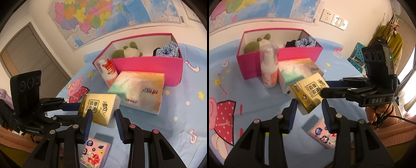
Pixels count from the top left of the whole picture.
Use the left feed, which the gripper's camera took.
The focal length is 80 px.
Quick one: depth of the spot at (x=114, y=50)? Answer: 35.5 cm
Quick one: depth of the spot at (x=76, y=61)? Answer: 89.5 cm
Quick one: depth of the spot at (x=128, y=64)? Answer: 19.4 cm
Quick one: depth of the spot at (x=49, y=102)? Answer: 15.6 cm
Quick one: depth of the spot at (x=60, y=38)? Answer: 66.7 cm
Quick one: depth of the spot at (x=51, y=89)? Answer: 125.1 cm
